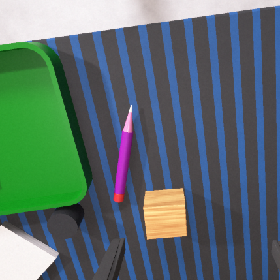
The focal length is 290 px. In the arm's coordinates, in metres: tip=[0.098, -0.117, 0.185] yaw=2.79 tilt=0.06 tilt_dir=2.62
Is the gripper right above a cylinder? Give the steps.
Cylinder: at (65, 221)
Where the gripper would land: (182, 147)
Gap right in the picture: about -0.108 m
Gap up in the picture: about -0.064 m
Picture right, in the arm's axes = (cos(yaw), sin(yaw)) = (cos(2.79), sin(2.79)) = (-0.939, 0.344)
Picture up, in the arm's axes = (-sin(yaw), cos(yaw)) = (-0.344, -0.939)
Move = gap right * picture right + gap up * picture up = -0.108 * (-0.939, 0.344) + (-0.064) * (-0.344, -0.939) = (0.123, 0.023) m
New position = tip + move = (0.098, -0.117) + (0.123, 0.023) = (0.221, -0.094) m
Length of the move = sqrt(0.123^2 + 0.023^2) = 0.125 m
Lined up (within 0.02 m)? 0.125 >= 0.02, so no
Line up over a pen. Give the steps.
Pen: at (124, 158)
Where the gripper would land: (182, 147)
Gap right in the picture: about -0.054 m
Gap up in the picture: about -0.007 m
Picture right, in the arm's axes = (cos(yaw), sin(yaw)) = (cos(2.79), sin(2.79)) = (-0.939, 0.344)
Picture up, in the arm's axes = (-sin(yaw), cos(yaw)) = (-0.344, -0.939)
Move = gap right * picture right + gap up * picture up = -0.054 * (-0.939, 0.344) + (-0.007) * (-0.344, -0.939) = (0.053, -0.012) m
New position = tip + move = (0.098, -0.117) + (0.053, -0.012) = (0.151, -0.129) m
Length of the move = sqrt(0.053^2 + (-0.012)^2) = 0.054 m
Already lined up (within 0.02 m)? 0.054 >= 0.02, so no
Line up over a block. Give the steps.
Block: at (165, 213)
Where the gripper would land: (182, 147)
Gap right in the picture: about -0.016 m
Gap up in the picture: about -0.052 m
Picture right, in the arm's axes = (cos(yaw), sin(yaw)) = (cos(2.79), sin(2.79)) = (-0.939, 0.344)
Picture up, in the arm's axes = (-sin(yaw), cos(yaw)) = (-0.344, -0.939)
Move = gap right * picture right + gap up * picture up = -0.016 * (-0.939, 0.344) + (-0.052) * (-0.344, -0.939) = (0.033, 0.043) m
New position = tip + move = (0.098, -0.117) + (0.033, 0.043) = (0.131, -0.074) m
Length of the move = sqrt(0.033^2 + 0.043^2) = 0.054 m
Already lined up (within 0.02 m)? 0.054 >= 0.02, so no
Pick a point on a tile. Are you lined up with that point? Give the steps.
Tile: at (14, 258)
Where the gripper would land: (182, 147)
Gap right in the picture: about -0.171 m
Gap up in the picture: about -0.118 m
Picture right, in the arm's axes = (cos(yaw), sin(yaw)) = (cos(2.79), sin(2.79)) = (-0.939, 0.344)
Picture up, in the arm's axes = (-sin(yaw), cos(yaw)) = (-0.344, -0.939)
Move = gap right * picture right + gap up * picture up = -0.171 * (-0.939, 0.344) + (-0.118) * (-0.344, -0.939) = (0.201, 0.052) m
New position = tip + move = (0.098, -0.117) + (0.201, 0.052) = (0.299, -0.065) m
Length of the move = sqrt(0.201^2 + 0.052^2) = 0.208 m
Lined up (within 0.02 m)? 0.208 >= 0.02, so no
